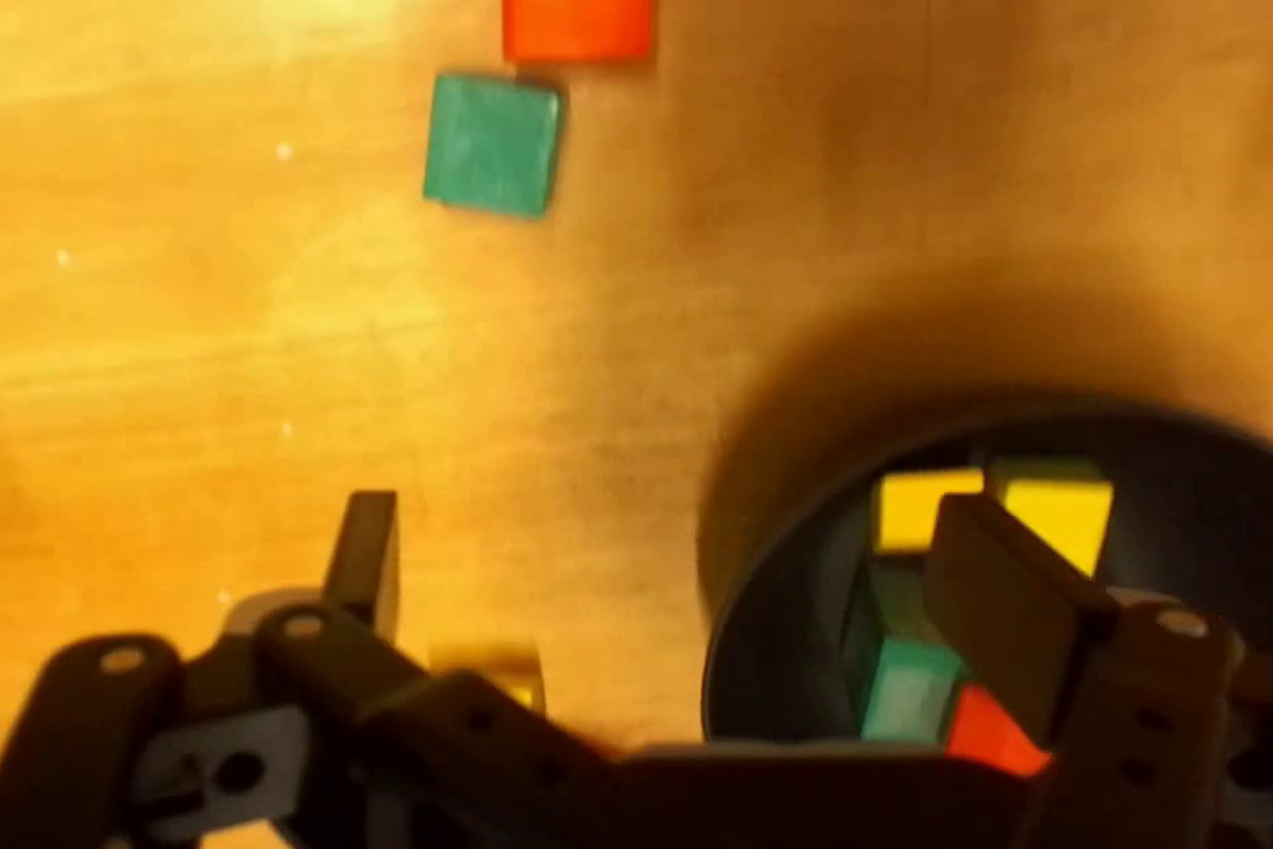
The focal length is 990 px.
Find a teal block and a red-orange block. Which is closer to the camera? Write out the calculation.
Teal block: pixel (908, 697), depth ≈ 28.7 cm
Red-orange block: pixel (578, 8), depth ≈ 24.3 cm
Compare the depths: 24.3 < 28.7
Closer: red-orange block
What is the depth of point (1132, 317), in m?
0.28
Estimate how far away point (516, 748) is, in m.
0.09
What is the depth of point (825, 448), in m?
0.31
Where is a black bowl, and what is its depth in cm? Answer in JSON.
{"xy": [1231, 495], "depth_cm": 26.5}
